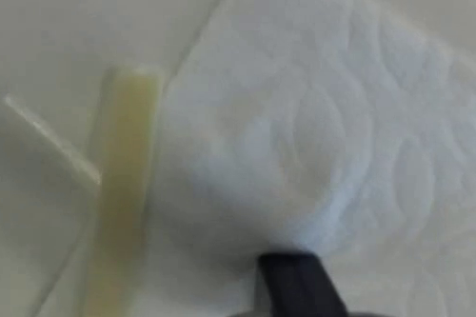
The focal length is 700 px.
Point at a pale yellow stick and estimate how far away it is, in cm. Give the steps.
Pixel: (126, 178)
Edge pixels: (95, 225), (145, 230)
Span in pixels = sqrt((145 - 95)^2 + (230 - 225)^2) = 50 px
True span: about 1.2 cm
Distance from the camera = focal length * true span / span in pixels = 700 * 1.2 / 50 = 16.8 cm
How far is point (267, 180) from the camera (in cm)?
15.5
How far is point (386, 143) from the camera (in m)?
0.151
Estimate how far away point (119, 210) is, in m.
0.161
